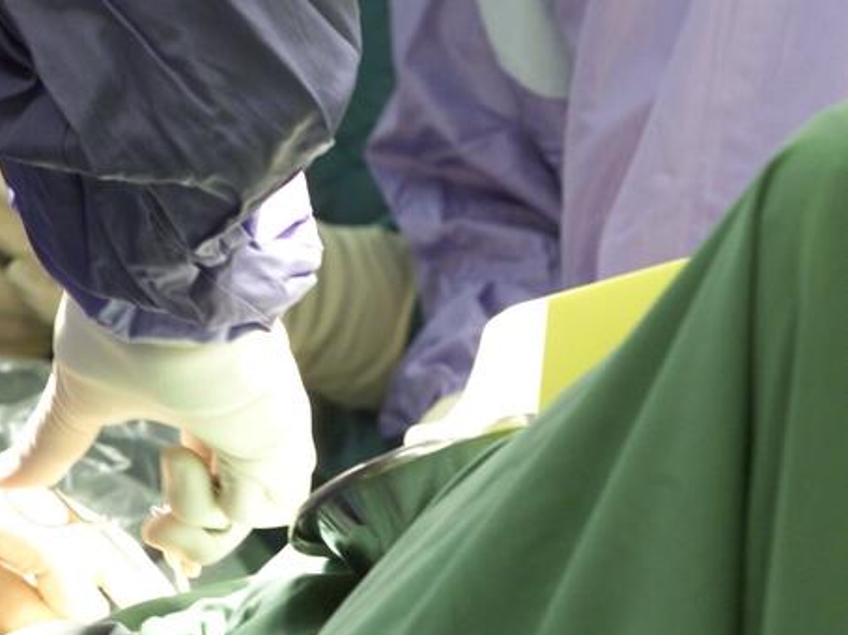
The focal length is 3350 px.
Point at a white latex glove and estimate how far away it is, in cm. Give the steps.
Position in the image: (193, 398)
Opposite edges: (43, 391), (312, 465)
Apparent size = sqrt((312 - 43)^2 + (465 - 391)^2) = 279 px
Actual size ≈ 11.0 cm
Depth = focal length * actual size / apparent size = 3350 * 11.0 / 279 = 132.1 cm
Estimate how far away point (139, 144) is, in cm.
104.8
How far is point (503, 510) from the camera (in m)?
0.869
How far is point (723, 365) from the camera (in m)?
0.833
